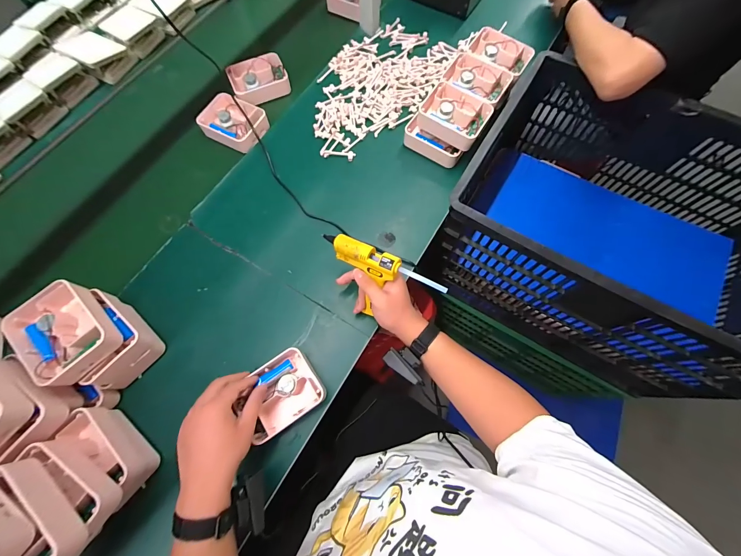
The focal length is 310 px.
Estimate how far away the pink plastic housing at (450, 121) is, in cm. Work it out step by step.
Opposite edges: (424, 100), (481, 130)
Actual size: about 13.1 cm
Apparent size = sqrt((481 - 424)^2 + (130 - 100)^2) = 64 px
Depth = focal length * actual size / apparent size = 310 * 13.1 / 64 = 63.5 cm
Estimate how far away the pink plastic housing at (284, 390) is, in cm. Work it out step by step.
Opposite edges: (252, 442), (325, 390)
Actual size: about 14.6 cm
Apparent size = sqrt((325 - 252)^2 + (442 - 390)^2) = 90 px
Depth = focal length * actual size / apparent size = 310 * 14.6 / 90 = 50.3 cm
